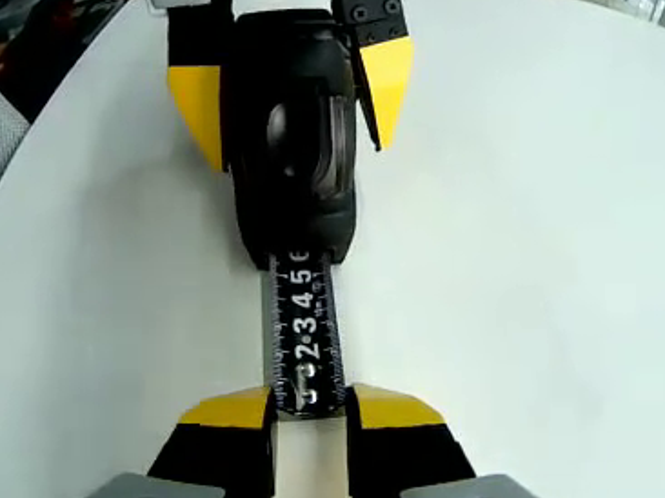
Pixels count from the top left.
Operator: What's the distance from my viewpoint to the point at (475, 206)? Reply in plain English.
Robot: 7.1 in from the camera.
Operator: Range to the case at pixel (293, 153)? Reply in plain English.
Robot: I'd say 4.6 in.
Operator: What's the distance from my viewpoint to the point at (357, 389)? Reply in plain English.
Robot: Roughly 4.3 in.
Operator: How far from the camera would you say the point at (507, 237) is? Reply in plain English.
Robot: It's 6.7 in away.
